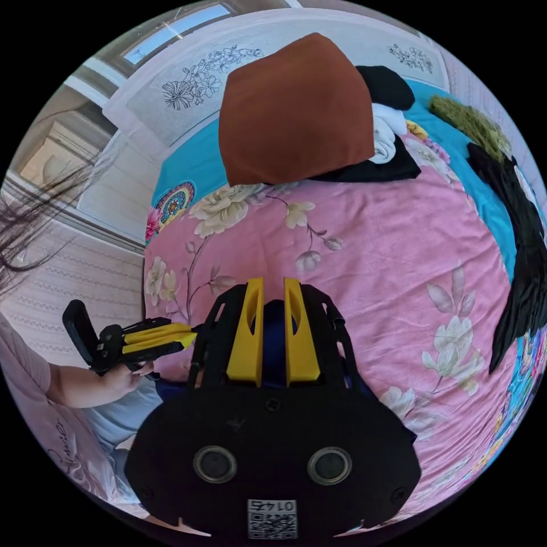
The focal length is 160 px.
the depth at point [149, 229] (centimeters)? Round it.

39

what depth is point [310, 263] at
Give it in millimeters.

199

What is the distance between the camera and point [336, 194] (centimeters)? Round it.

21

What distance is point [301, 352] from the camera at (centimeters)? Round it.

7

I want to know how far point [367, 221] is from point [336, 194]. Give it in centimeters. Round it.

6

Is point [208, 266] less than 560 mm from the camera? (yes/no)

yes

